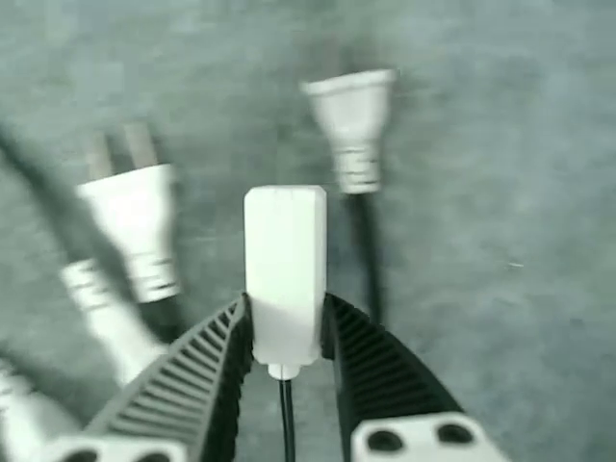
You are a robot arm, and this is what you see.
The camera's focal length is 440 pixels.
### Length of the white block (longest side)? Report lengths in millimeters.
Lengthwise, the white block comes in at around 55 millimeters.

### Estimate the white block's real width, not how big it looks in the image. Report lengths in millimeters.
The estimated width of the white block is 22 millimeters.

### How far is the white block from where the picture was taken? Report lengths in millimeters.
The white block appears at a camera distance of 118 millimeters.

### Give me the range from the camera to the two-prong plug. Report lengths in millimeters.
The camera sees the two-prong plug at a depth of 130 millimeters.

